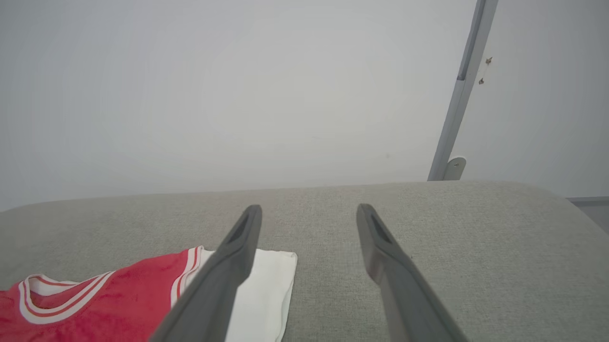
what depth is the point at (x=166, y=72) at
Reply in plain English.
Relative to the camera, the point at (x=166, y=72) sits at a depth of 41.0 cm.
Calculate the distance from the point at (x=562, y=83) to the point at (x=534, y=111). Reply in plain English.
distance from the point at (x=562, y=83) to the point at (x=534, y=111) is roughly 7.0 cm
Quick one: depth of the point at (x=562, y=83)? Reply in plain English.
The z-distance from the camera to the point at (x=562, y=83) is 45.7 cm.
So which is further, the point at (x=96, y=76) or the point at (x=218, y=269)? Reply in plain English.
In this photo, of the point at (x=96, y=76) and the point at (x=218, y=269), the more distant one is the point at (x=96, y=76).
am i right that the point at (x=428, y=69) is further from camera than the point at (x=534, y=111)
No.
what depth is the point at (x=467, y=187) at
Reply in plain English.
The distance between the lens and the point at (x=467, y=187) is 35.4 cm.
Estimate how far the point at (x=467, y=187) lies from the point at (x=166, y=72) in the physical scene. Reply in plain English.
The distance of the point at (x=166, y=72) from the point at (x=467, y=187) is about 53.3 cm.
